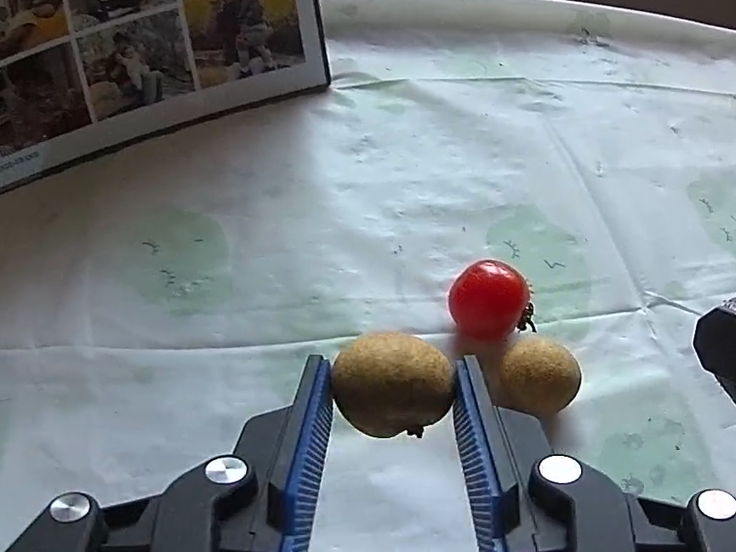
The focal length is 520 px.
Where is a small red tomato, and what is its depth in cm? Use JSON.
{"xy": [490, 296], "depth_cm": 18.1}
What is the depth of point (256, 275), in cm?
21.2
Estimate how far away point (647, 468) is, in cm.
15.1
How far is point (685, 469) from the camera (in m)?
0.149
